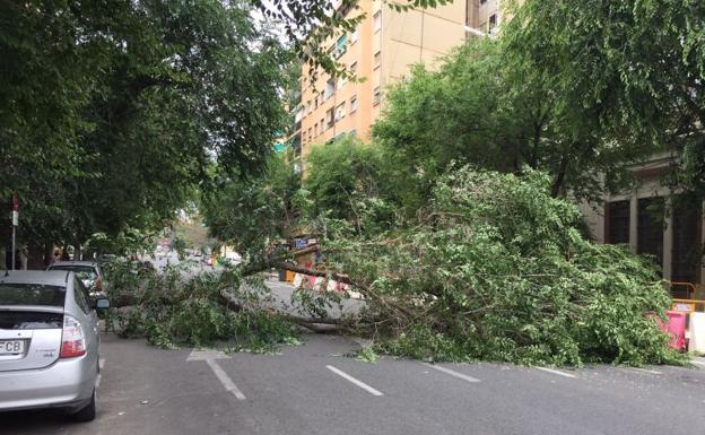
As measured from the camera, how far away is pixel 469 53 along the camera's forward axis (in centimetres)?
2136

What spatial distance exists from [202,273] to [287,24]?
7.05 m

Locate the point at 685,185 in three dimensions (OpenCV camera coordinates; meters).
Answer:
(7.94, -0.75, 15.39)

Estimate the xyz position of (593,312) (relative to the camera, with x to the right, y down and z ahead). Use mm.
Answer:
(3987, 1569, 10664)

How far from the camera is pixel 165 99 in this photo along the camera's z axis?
45.8 ft

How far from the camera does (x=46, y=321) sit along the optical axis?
231 inches

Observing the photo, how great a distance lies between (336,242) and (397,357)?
8.85 ft

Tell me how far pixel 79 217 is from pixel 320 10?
487 inches

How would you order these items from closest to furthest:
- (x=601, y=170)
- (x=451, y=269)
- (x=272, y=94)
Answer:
(x=451, y=269)
(x=272, y=94)
(x=601, y=170)

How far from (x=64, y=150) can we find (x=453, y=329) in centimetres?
686

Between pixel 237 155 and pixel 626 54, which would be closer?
pixel 626 54

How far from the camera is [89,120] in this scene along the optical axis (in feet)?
39.5

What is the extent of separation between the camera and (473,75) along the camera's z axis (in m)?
19.8

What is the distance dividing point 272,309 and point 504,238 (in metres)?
4.68

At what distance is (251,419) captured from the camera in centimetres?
653

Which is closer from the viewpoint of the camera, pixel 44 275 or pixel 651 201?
pixel 44 275

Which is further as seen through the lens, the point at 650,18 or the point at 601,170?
the point at 601,170

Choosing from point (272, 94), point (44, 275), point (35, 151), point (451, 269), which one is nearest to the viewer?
point (44, 275)

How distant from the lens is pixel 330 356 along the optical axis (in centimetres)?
1087

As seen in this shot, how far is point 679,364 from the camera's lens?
11.0m

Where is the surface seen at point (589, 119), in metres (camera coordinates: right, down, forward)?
(5.27, -2.19, 14.37)

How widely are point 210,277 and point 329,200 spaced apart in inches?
818

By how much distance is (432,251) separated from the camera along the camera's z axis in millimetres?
11594
